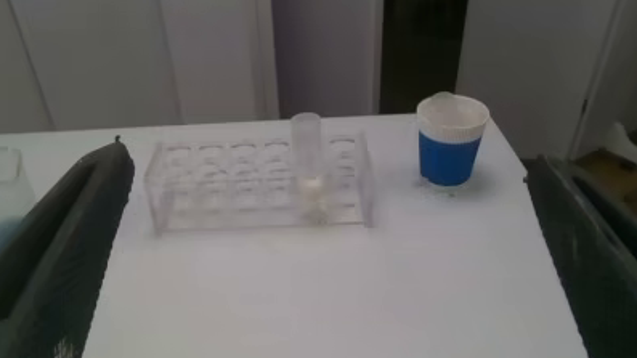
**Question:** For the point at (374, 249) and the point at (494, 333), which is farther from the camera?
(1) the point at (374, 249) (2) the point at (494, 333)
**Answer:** 1

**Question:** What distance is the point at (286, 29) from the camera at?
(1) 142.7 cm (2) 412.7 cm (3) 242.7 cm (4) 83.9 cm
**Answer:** 1

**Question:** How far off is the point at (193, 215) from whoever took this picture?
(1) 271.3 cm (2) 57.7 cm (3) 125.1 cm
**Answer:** 2

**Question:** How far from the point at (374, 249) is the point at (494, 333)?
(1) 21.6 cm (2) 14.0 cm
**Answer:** 2

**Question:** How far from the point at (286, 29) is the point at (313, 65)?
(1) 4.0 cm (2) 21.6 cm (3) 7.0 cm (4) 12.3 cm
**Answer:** 4

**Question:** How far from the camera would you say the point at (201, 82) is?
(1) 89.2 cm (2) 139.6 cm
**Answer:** 2

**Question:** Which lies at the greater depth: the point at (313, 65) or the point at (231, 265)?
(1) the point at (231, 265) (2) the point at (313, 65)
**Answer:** 2

